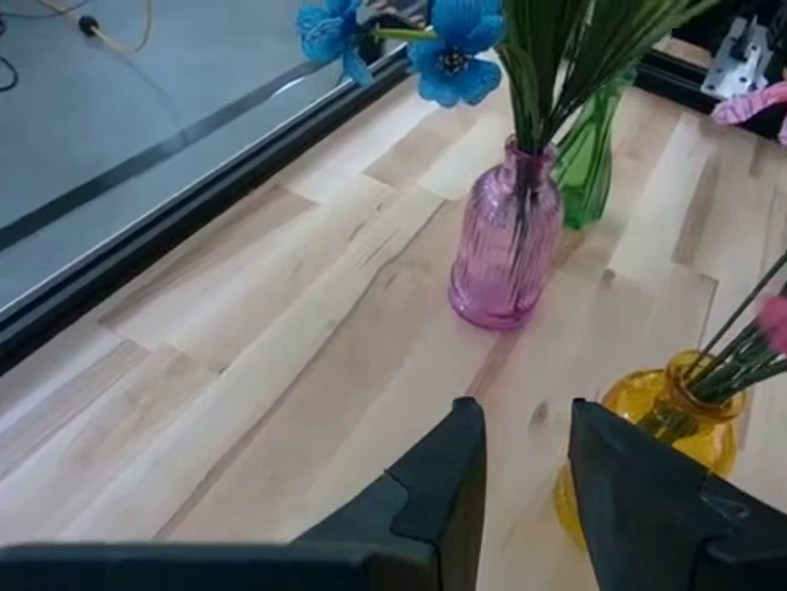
1. From the camera's spot, on which side of the purple vase seen at (499, 273) should I tell someone to look for the yellow vase seen at (648, 390), right or left?
Right
2. After mirroring the image horizontally, which of the two has the larger x coordinate, the purple vase seen at (499, 273) or the yellow vase seen at (648, 390)?
The purple vase
